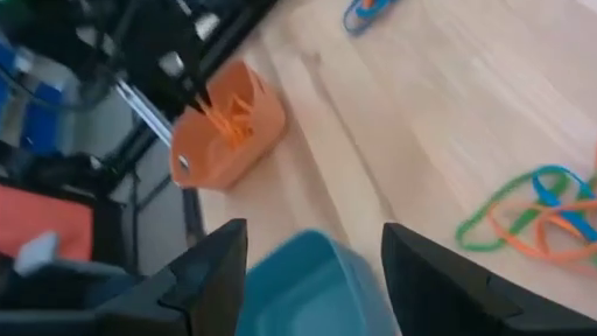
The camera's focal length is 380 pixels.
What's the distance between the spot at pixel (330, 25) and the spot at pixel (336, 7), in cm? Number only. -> 2.3
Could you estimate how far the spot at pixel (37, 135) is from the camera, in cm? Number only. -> 342.9
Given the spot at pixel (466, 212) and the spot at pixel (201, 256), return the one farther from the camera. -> spot at pixel (466, 212)
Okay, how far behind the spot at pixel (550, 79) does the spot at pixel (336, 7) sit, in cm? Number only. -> 17.9
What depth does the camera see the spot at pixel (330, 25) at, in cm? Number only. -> 43.9
